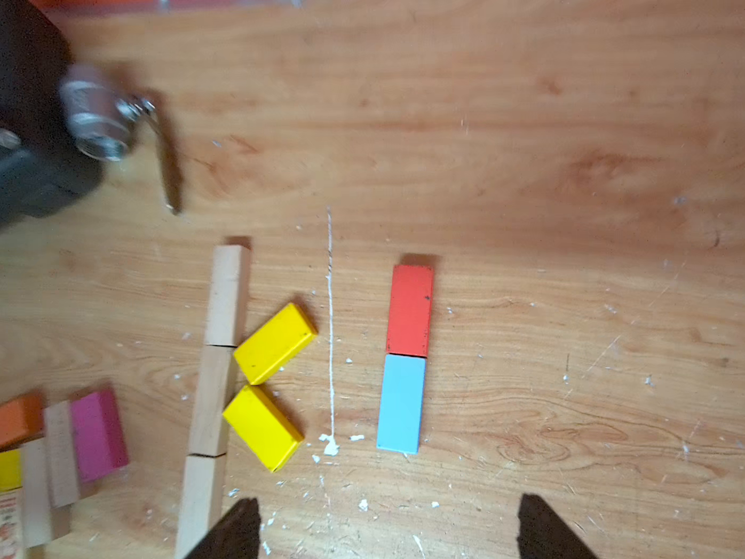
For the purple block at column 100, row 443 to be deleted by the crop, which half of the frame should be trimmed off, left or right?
left
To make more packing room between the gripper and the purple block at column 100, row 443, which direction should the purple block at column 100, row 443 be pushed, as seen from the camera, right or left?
left
